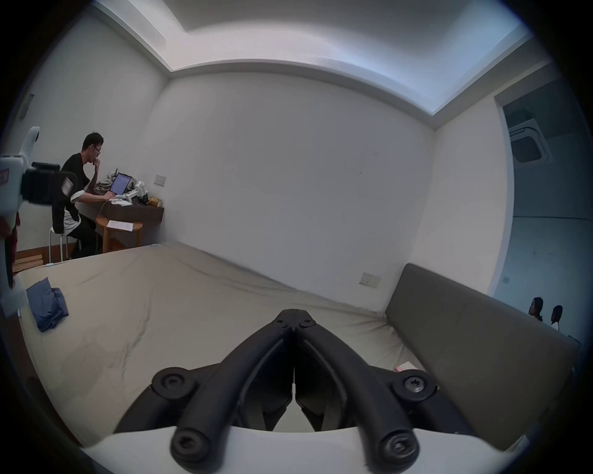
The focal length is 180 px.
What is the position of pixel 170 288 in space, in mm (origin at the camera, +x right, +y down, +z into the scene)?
(-655, 269, 734)

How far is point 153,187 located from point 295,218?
5.073 ft

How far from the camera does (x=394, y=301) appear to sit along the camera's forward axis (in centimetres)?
124.8

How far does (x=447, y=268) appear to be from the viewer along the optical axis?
0.854 meters

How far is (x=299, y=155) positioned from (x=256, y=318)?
1199mm

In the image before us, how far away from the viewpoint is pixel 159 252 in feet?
3.410

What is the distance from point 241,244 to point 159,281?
73.0 centimetres

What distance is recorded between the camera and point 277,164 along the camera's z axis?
4.321 feet

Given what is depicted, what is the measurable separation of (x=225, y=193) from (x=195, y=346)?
1.182 m

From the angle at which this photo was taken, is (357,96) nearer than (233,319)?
No

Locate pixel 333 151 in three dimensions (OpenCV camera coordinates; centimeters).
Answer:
(29.3, -69.4, 128.4)

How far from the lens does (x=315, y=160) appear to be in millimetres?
1298

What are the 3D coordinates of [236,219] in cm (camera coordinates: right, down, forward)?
(-48.9, -14.3, 137.1)

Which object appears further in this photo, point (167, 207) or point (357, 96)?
point (167, 207)

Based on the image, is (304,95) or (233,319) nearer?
(233,319)

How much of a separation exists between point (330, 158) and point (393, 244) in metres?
0.876

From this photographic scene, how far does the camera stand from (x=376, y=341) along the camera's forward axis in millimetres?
893

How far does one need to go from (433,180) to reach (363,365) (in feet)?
5.731

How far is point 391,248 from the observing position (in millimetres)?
1321

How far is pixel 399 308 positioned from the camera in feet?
3.743

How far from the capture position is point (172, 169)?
136.4 centimetres
